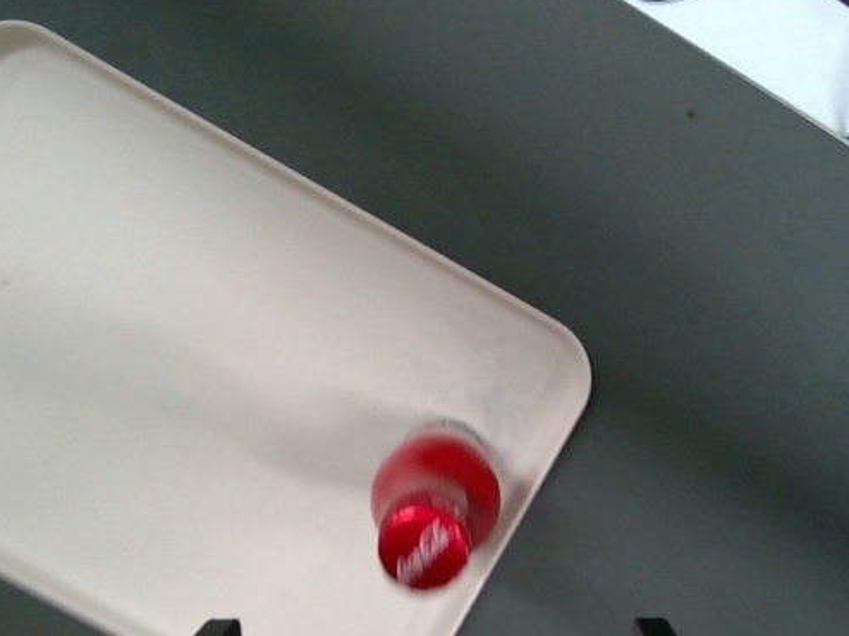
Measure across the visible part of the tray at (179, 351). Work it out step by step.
Physical size ≈ 27.3 cm
Edges: (56, 604), (300, 178)
Size in the image = √((300 - 56)² + (604 - 178)²) = 491 px
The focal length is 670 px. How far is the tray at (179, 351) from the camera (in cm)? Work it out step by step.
Depth = focal length · physical size / size in the image = 670 · 27.3 / 491 = 37.3 cm
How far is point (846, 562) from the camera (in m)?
0.387
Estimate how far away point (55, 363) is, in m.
0.360
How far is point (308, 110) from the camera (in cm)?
36.0
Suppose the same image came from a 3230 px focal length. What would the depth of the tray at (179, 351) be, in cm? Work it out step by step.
Depth = focal length · physical size / size in the image = 3230 · 27.3 / 491 = 179.6 cm
